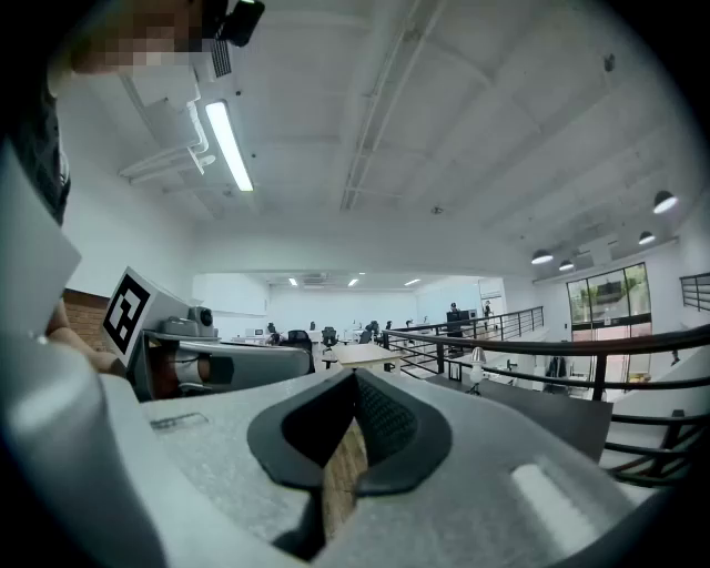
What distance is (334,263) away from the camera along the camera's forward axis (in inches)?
115.84

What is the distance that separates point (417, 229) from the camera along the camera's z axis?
3402 mm

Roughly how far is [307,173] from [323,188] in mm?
387

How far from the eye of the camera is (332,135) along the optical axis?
168.1 centimetres

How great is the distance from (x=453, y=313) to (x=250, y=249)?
16.544 ft

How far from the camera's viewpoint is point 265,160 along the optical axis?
6.028 feet

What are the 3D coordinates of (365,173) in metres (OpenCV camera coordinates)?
(0.128, -1.631, 2.210)

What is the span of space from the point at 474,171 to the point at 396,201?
1.59 metres

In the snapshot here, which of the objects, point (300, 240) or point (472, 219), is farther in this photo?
point (472, 219)

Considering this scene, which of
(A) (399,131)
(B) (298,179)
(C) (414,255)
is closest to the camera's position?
(A) (399,131)

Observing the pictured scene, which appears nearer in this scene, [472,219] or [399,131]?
[399,131]

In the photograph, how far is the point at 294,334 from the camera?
82.81 inches

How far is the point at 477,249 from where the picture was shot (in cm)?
378.8

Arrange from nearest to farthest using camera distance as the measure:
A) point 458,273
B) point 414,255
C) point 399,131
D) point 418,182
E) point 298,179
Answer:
1. point 399,131
2. point 298,179
3. point 418,182
4. point 414,255
5. point 458,273

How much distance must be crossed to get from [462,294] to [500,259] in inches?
65.24

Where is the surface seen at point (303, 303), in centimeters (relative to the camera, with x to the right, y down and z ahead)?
(-172.9, 62.6, 526.4)

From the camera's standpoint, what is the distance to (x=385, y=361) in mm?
1968

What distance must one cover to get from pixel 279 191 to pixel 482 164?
140.32 inches

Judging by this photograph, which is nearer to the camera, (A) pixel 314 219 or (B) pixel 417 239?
(A) pixel 314 219

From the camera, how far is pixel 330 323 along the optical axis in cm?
534.2

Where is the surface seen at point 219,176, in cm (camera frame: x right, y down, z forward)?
(-198.4, -154.6, 176.3)

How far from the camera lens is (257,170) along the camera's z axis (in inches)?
77.08

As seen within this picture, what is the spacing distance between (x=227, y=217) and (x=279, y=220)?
1012mm
